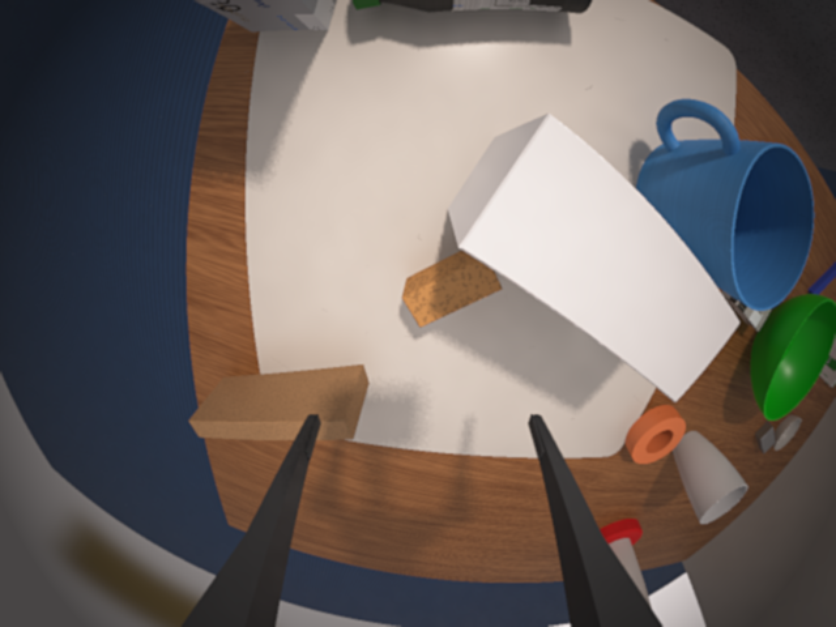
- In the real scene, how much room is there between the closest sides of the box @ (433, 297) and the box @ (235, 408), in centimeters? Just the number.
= 6.4
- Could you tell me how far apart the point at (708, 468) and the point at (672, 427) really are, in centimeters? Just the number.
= 6.9
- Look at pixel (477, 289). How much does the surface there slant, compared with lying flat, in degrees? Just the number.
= 0
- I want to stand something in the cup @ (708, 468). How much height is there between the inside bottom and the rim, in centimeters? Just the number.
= 9.3
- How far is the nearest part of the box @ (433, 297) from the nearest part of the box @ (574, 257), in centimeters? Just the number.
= 0.7
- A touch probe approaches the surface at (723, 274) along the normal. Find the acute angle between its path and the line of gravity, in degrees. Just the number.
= 90
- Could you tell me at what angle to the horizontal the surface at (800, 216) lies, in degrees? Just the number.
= 90
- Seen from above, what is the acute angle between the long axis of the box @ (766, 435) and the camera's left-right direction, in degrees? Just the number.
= 39
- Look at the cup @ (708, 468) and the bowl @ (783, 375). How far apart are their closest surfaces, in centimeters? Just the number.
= 5.9
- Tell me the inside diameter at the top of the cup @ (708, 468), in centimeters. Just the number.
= 5.8
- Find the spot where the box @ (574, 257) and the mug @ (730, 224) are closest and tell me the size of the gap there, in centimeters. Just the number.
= 1.0
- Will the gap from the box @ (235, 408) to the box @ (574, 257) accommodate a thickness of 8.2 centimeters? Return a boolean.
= True
